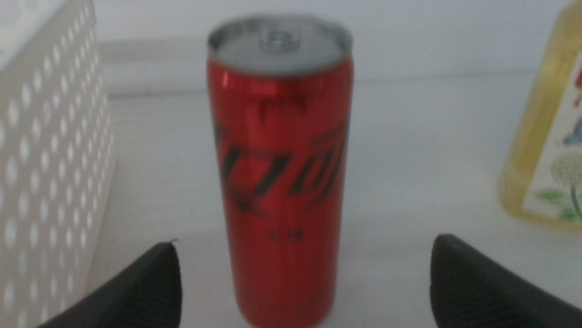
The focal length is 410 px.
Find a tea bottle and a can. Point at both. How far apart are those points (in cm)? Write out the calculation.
Tea bottle: pixel (546, 137), depth ≈ 24.9 cm
Can: pixel (279, 164), depth ≈ 14.7 cm
Gap in the image plane ≈ 15.8 cm
Depth gap = 24.9 - 14.7 = 10.2 cm
Total distance = √(gap in the image plane² + depth gap²) = √(15.8² + 10.2²) = 18.8 cm
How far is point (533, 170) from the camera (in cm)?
26.4
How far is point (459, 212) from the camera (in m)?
0.294
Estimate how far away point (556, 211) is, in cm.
27.1
